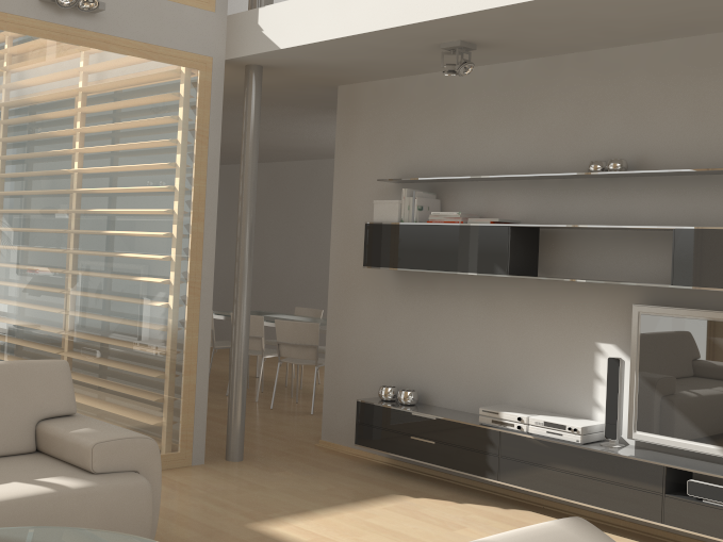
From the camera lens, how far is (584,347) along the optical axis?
5555mm

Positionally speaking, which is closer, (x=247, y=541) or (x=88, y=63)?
(x=247, y=541)

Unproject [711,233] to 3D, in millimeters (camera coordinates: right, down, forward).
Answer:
(1721, -186, 4720)

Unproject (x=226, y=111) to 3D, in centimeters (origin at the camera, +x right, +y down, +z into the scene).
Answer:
(-125, -148, 863)

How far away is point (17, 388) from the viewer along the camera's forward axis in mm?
4447

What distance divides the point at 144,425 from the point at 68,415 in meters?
1.34

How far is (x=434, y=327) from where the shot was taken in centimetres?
635

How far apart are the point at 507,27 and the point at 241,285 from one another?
252cm

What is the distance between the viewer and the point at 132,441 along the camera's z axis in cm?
425

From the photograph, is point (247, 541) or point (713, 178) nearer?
point (247, 541)

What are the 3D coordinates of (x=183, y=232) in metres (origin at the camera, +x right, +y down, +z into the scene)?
(-1.16, -0.25, 6.09)

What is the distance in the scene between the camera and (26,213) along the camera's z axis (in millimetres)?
5315

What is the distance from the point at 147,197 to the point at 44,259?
0.79m

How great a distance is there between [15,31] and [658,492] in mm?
4257

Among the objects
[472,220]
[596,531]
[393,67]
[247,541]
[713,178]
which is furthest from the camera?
[393,67]

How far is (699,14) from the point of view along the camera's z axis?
4.66 m

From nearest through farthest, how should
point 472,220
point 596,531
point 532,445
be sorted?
1. point 596,531
2. point 532,445
3. point 472,220

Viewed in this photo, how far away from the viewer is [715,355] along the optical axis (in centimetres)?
492

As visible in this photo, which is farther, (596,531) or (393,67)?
(393,67)

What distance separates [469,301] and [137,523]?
9.09ft

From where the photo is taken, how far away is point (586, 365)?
218 inches

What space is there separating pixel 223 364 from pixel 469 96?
6.37 m

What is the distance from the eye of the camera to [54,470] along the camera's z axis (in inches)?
164
